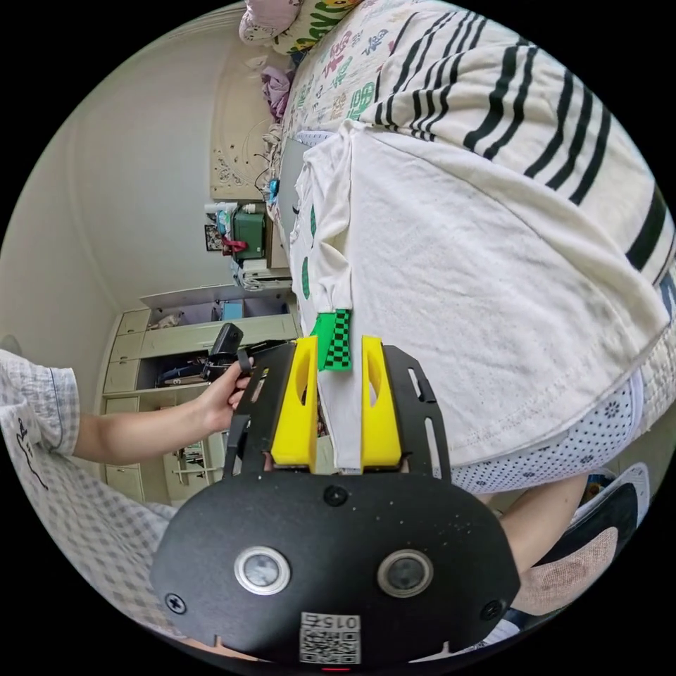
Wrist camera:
* **the spot at pixel (271, 251) distance from lens:** 5.7ft
* **measured distance the spot at pixel (475, 206) to the spot at pixel (286, 320):** 8.8ft
* **larger camera distance the spot at pixel (197, 465) or the spot at pixel (475, 206):** The spot at pixel (197, 465)
